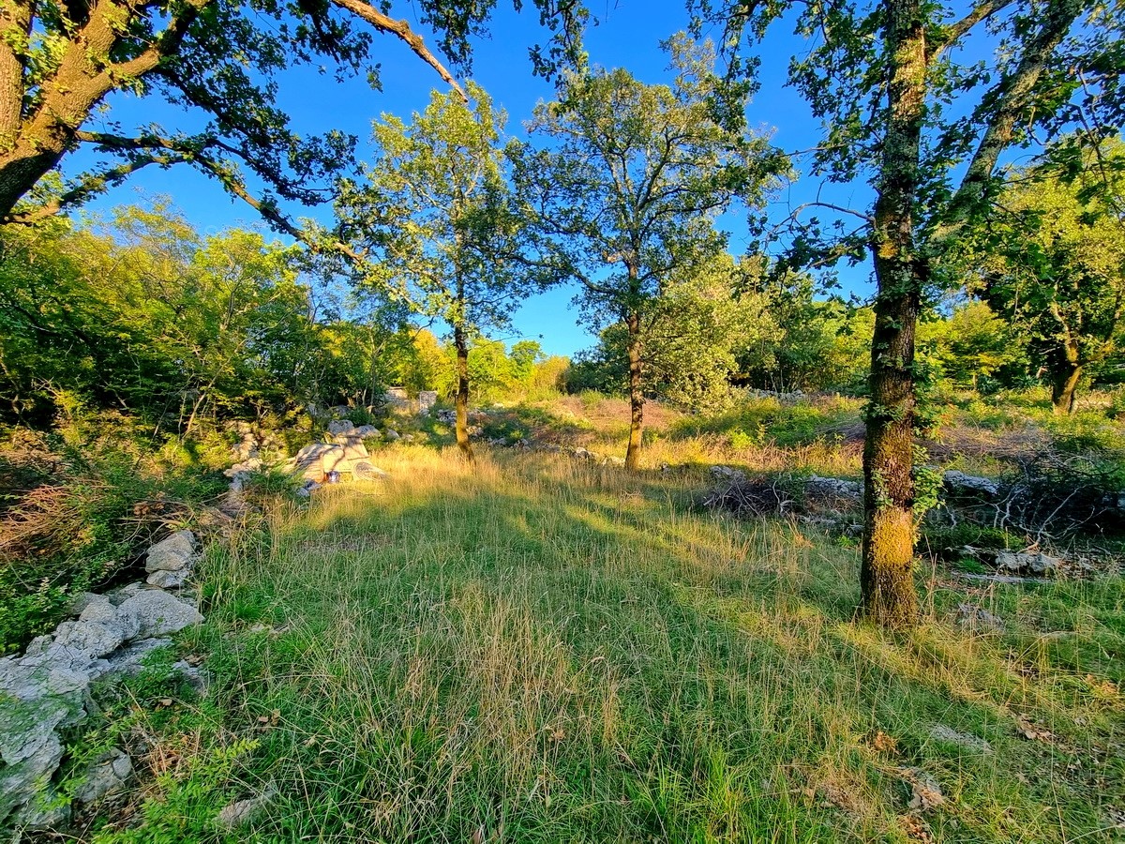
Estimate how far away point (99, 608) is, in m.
2.926
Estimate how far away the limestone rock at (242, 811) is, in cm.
184.3
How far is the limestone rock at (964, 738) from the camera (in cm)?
230.2
